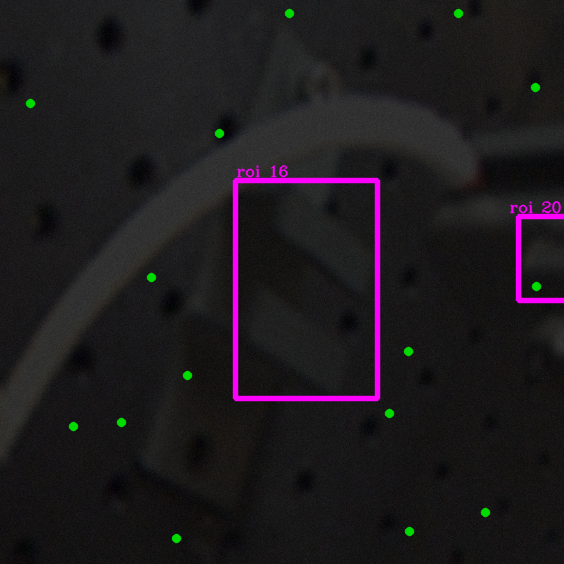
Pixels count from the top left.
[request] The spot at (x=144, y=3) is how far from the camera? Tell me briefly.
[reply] Approximately 18 centimetres.
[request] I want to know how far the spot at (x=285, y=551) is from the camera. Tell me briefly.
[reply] 21 centimetres.
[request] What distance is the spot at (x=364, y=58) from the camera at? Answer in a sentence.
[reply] Its depth is about 23 centimetres.
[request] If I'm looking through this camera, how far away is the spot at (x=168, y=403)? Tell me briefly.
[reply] Around 19 centimetres.
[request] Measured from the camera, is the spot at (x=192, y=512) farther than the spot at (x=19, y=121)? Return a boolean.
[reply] true
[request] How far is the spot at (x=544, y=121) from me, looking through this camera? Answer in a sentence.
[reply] That's 27 centimetres.
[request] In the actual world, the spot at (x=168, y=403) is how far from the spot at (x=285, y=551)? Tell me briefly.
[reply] 5 centimetres
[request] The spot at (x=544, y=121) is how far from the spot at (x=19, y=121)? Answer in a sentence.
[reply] That's roughly 18 centimetres.
